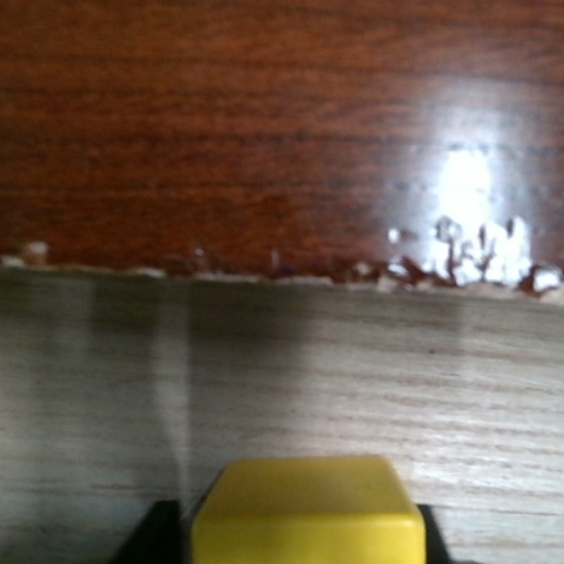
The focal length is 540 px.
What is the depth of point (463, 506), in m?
0.163
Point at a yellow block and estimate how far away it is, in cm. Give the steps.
Location: (308, 545)
Edge pixels: (194, 559), (425, 559)
Apparent size = 425 - 194 = 231 px
Real size ≈ 4.9 cm
Depth = focal length × real size / apparent size = 540 × 4.9 / 231 = 11.5 cm
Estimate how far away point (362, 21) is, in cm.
7.2
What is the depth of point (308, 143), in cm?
7.2
